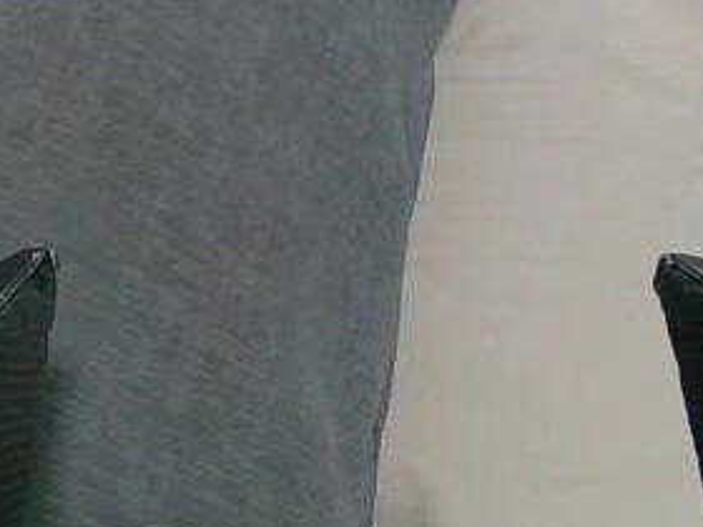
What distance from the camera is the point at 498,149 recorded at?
0.305 metres

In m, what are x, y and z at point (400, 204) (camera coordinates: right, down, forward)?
(0.010, -0.013, 0.223)

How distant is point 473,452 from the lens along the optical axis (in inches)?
9.45

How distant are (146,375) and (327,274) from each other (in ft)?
0.156

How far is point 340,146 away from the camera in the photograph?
207mm

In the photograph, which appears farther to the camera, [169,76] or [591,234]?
[591,234]

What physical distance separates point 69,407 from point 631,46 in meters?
0.254

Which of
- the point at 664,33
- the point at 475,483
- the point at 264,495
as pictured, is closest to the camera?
the point at 264,495

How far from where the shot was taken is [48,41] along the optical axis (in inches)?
6.84

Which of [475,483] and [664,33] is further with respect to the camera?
[664,33]

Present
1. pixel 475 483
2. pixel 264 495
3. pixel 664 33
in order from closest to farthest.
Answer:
1. pixel 264 495
2. pixel 475 483
3. pixel 664 33

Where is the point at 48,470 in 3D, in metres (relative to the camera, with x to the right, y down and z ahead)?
(-0.041, 0.028, 0.140)

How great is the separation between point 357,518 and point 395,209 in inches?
2.82

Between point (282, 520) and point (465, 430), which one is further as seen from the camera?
point (465, 430)

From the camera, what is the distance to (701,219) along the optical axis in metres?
0.293

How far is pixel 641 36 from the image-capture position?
13.56 inches

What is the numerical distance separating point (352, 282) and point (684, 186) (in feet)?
0.476

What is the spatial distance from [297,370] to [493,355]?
9.6 centimetres

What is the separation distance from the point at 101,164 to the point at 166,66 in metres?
0.027

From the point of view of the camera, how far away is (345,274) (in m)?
0.195

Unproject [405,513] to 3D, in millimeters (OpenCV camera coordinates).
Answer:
(11, 54, 232)

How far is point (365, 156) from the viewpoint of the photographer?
0.214 meters

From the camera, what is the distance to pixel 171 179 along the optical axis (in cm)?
17.2
